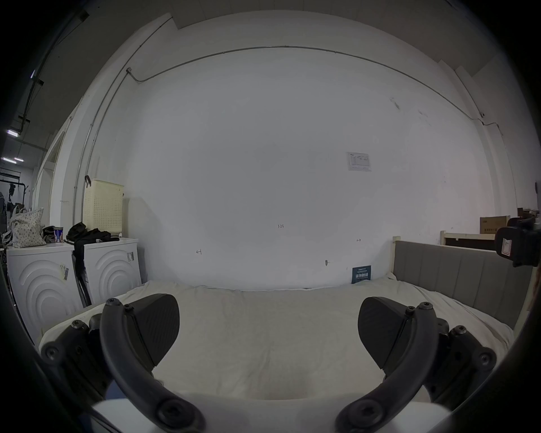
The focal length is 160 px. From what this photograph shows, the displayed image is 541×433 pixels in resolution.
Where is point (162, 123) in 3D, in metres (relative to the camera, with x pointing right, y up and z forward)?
(-1.139, 0.993, 1.241)

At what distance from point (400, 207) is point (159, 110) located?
8.685ft

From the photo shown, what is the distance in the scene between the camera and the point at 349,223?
1.13m

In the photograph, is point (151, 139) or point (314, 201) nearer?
point (314, 201)

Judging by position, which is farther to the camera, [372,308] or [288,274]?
[288,274]

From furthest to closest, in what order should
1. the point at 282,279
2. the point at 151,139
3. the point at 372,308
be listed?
the point at 151,139 > the point at 282,279 > the point at 372,308

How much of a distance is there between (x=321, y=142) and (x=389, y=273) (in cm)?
120.6

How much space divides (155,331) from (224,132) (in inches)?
56.06

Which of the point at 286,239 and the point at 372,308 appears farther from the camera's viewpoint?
the point at 286,239

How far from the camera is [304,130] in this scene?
117.4 cm

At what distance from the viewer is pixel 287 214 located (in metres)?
1.15

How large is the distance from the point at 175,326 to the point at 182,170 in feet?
4.62

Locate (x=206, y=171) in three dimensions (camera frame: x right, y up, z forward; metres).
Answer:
(-0.516, 0.370, 1.192)

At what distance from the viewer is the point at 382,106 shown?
45.62 inches

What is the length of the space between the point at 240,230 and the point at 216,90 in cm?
141.9

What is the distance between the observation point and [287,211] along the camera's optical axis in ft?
3.79

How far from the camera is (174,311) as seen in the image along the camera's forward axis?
7.9 cm

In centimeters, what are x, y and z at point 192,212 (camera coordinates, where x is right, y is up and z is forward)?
(-63.0, 3.8, 118.4)

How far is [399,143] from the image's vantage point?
1139mm

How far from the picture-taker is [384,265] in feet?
3.61

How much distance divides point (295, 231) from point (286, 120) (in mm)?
915

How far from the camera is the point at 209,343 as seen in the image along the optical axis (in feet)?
1.52

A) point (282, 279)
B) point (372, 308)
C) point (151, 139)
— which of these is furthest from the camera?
point (151, 139)
